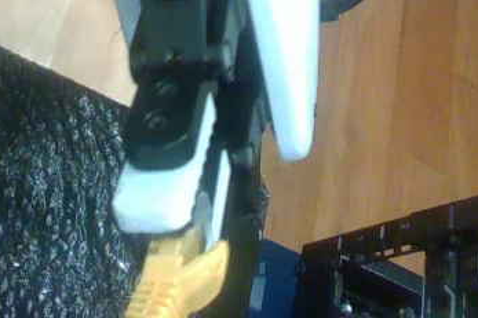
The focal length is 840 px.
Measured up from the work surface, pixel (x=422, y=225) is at 9.9 cm.
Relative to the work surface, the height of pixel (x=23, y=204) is 0.0 cm.
